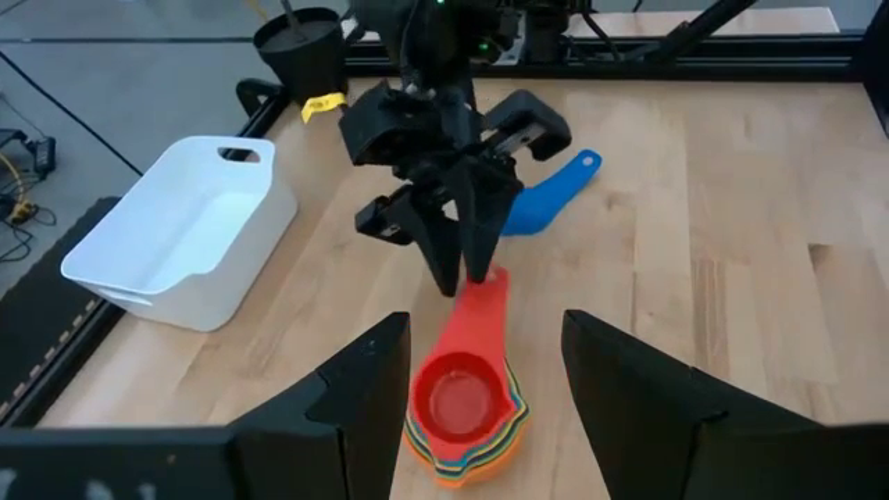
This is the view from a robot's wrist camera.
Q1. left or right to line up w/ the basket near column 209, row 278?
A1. left

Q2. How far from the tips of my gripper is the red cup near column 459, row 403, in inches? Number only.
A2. 7.9

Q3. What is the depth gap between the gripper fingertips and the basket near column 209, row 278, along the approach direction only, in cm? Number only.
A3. 26.5

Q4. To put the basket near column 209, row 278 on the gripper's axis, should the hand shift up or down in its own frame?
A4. down

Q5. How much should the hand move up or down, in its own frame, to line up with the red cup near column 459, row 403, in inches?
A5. 5.4 down

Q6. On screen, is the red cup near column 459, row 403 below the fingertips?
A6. yes

